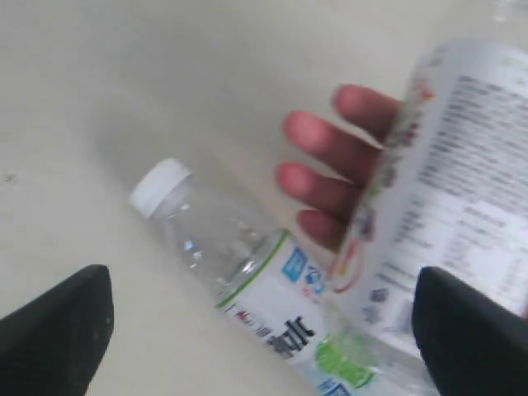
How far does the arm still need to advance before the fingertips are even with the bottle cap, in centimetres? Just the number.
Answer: 14.5
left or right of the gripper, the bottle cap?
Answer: left
